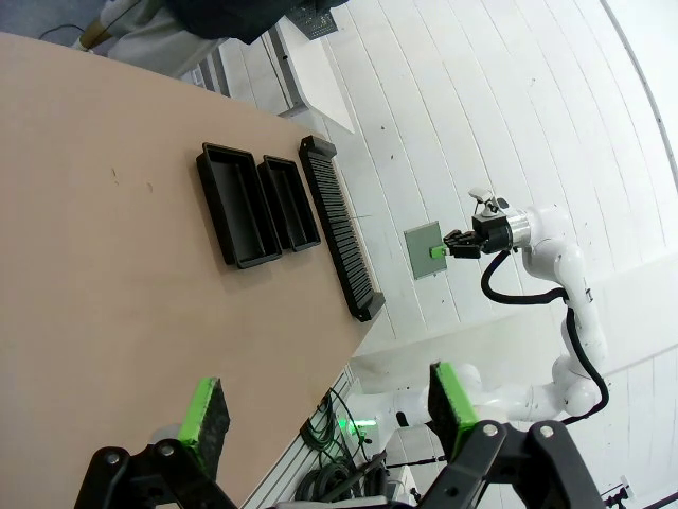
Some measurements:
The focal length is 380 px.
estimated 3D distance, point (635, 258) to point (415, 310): 1.3 meters
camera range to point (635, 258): 1.7 meters
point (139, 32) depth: 0.8 meters
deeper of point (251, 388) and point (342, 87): Point (342, 87)
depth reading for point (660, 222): 1.6 meters
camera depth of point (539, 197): 1.8 meters
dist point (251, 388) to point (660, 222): 2.3 meters
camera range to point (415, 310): 2.1 meters
